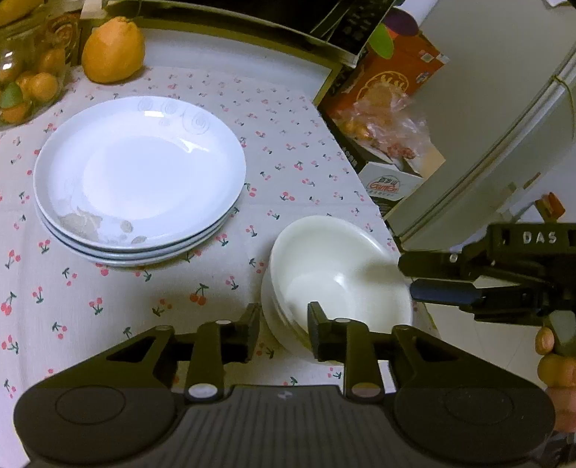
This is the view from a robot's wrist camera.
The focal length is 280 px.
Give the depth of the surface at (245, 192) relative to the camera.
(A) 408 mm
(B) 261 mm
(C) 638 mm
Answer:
(B)
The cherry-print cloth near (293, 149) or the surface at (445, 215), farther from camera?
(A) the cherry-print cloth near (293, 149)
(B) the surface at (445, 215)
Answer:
(B)
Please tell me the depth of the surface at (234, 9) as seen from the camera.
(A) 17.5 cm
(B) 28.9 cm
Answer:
(B)
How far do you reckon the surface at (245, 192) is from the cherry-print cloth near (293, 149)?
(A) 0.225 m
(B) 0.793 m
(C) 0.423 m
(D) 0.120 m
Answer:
(D)
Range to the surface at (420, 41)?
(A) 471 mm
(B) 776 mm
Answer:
(A)
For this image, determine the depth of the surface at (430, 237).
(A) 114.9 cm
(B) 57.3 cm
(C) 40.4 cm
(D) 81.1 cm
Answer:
(D)
